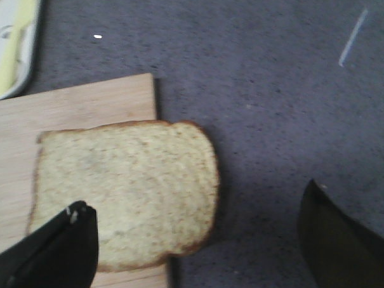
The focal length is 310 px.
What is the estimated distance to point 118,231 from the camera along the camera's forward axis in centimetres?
22.5

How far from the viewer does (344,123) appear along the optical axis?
0.276 m

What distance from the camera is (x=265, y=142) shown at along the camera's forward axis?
0.275m

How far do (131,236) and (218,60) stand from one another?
0.620ft

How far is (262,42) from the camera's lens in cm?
31.9

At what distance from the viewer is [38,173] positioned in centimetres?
25.3

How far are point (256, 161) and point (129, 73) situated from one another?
0.155 meters

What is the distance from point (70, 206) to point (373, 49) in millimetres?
314

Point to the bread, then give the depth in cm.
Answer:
[124, 193], 23.6 cm

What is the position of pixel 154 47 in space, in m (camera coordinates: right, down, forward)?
(-0.040, -0.102, 0.328)

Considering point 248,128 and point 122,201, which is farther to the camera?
point 248,128

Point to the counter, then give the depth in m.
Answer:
(274,86), 0.297 m

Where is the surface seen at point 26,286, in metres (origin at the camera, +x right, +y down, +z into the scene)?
(-0.038, 0.033, 0.073)

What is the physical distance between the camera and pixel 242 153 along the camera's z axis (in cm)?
27.3

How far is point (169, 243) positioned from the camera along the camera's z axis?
217 mm

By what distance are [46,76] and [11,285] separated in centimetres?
29.8

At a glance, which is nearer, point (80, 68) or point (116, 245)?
point (116, 245)

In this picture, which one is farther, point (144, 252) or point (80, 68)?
point (80, 68)

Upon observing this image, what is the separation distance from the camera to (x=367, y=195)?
0.250 m
